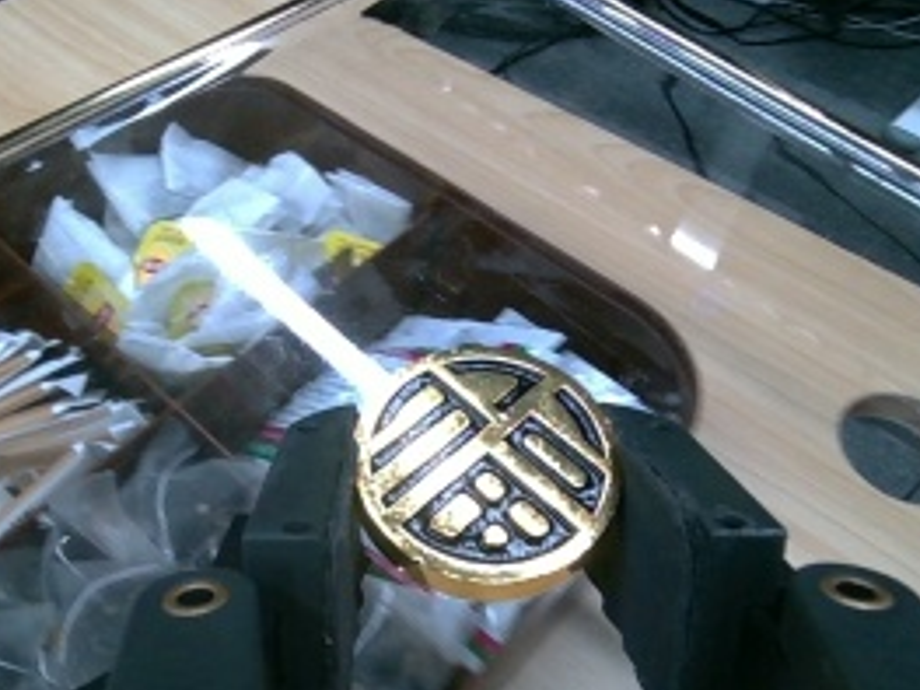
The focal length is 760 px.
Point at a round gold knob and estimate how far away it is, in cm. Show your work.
Pixel: (487, 481)
Edges: (487, 348), (487, 600)
Span in the image = 600 - 348 = 252 px
Real span ≈ 3.3 cm
Depth = focal length × real span / span in the image = 760 × 3.3 / 252 = 10.0 cm
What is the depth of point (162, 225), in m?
0.29
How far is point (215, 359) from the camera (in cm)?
25.5
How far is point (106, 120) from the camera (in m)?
0.31
